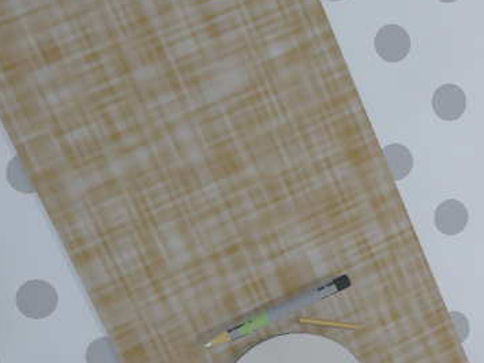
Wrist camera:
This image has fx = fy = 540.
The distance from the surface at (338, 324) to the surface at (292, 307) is 3.3 cm.
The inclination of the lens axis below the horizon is 86°.
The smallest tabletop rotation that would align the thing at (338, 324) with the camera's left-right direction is 9°.
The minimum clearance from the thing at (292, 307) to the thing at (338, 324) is 0.5 cm.
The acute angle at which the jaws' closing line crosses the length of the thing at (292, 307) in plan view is 23°.
